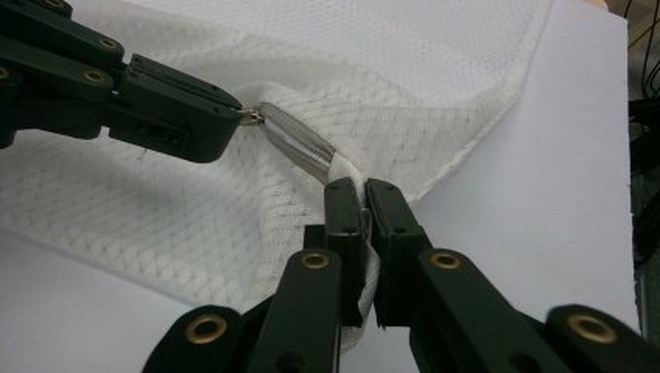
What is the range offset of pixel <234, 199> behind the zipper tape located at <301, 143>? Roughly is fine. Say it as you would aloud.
four centimetres

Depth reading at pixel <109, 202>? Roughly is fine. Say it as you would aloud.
sixteen centimetres

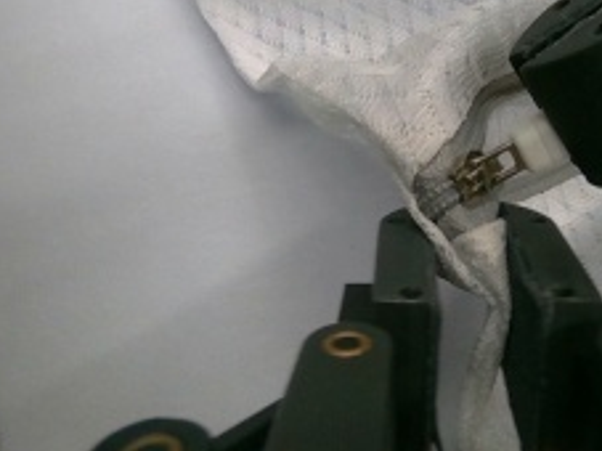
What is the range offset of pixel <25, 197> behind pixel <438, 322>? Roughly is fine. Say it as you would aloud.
six centimetres

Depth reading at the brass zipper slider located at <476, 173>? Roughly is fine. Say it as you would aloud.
nine centimetres

